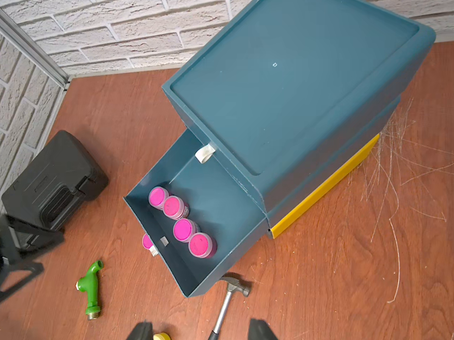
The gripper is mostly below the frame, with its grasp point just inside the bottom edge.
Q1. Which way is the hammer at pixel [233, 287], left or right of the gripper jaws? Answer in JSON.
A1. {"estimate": "right"}

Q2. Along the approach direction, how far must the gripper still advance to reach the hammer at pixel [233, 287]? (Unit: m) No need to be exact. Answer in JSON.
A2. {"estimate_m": 0.23}

